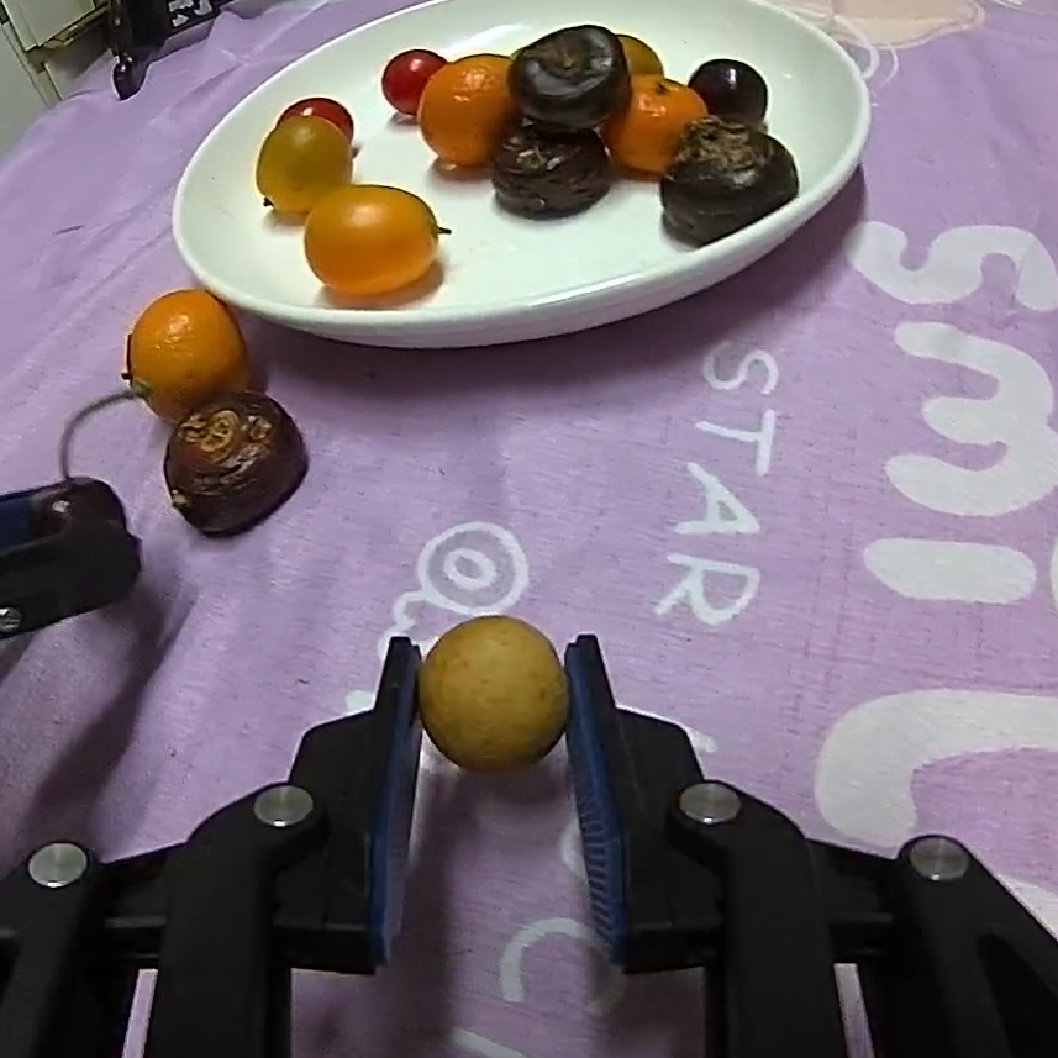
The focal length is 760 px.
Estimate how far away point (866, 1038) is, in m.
0.089
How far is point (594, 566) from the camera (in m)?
0.167
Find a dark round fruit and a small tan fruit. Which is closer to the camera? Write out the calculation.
Dark round fruit: pixel (573, 78), depth ≈ 21.2 cm
Small tan fruit: pixel (491, 679), depth ≈ 10.8 cm
Depths: 10.8 < 21.2
Answer: small tan fruit
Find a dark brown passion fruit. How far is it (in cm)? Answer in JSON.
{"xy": [731, 173], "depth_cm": 19.3}
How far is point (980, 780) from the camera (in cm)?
11.6
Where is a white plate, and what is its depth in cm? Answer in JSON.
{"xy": [532, 262], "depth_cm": 22.8}
